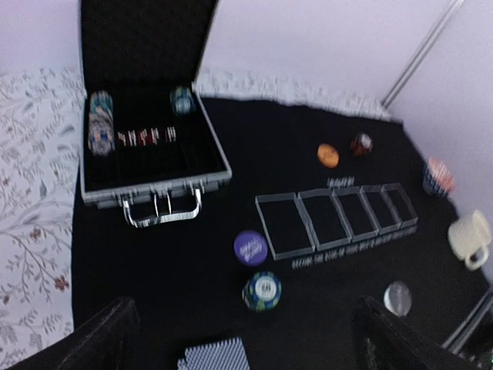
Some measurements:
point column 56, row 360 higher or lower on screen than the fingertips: lower
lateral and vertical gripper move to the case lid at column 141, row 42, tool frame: 15.9 cm left, 13.3 cm up
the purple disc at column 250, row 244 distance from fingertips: 25.2 cm
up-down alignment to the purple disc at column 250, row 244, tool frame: 13.6 cm down
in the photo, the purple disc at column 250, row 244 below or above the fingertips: above
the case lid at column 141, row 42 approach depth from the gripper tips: 33.7 cm
